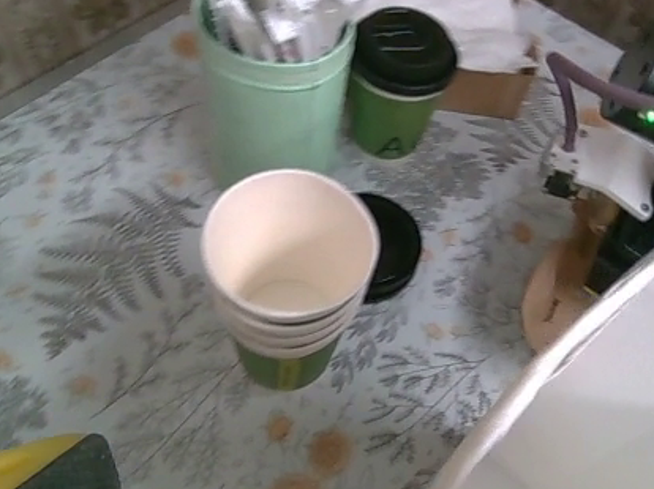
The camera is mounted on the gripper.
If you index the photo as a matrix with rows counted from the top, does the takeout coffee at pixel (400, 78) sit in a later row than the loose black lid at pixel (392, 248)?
no
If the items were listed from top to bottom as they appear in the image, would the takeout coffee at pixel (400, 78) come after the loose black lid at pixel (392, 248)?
no
